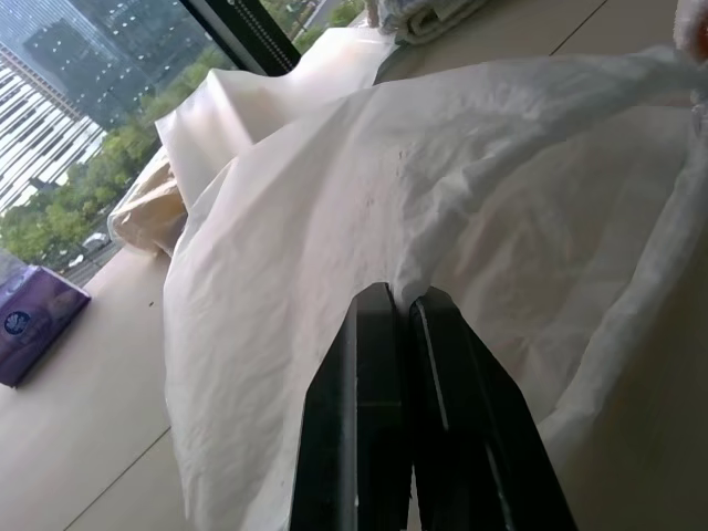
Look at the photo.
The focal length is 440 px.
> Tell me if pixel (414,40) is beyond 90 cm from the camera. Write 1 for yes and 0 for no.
0
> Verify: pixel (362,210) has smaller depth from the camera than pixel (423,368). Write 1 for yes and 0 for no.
0
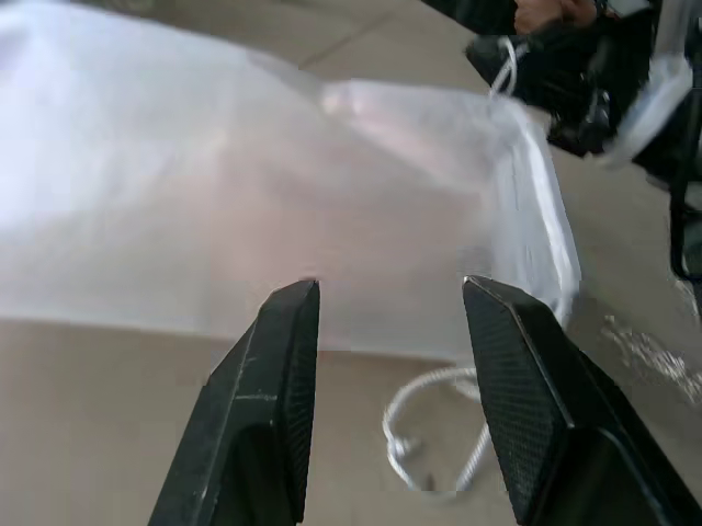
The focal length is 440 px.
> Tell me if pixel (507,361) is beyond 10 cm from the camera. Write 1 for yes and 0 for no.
0
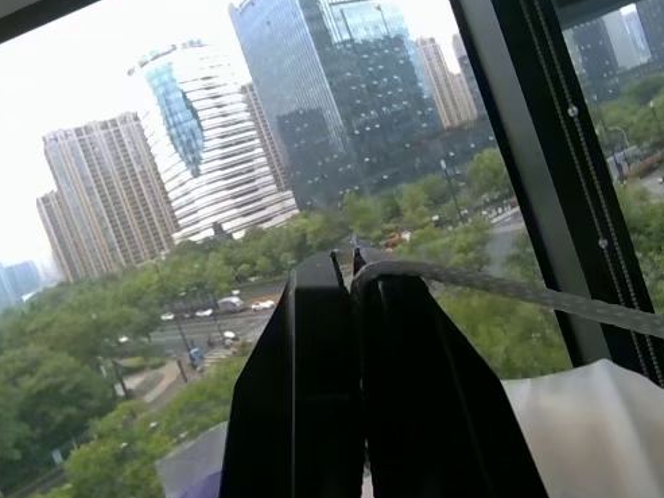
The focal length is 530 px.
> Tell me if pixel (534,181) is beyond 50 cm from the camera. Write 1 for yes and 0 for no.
1
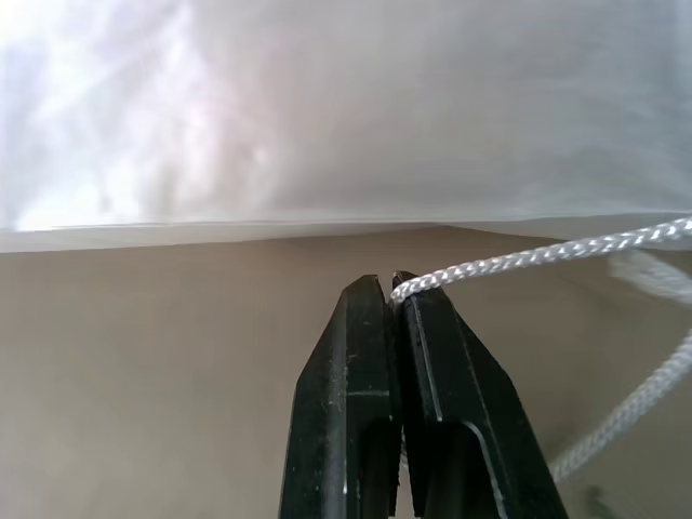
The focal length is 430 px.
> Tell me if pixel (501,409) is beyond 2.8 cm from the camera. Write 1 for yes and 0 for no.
1
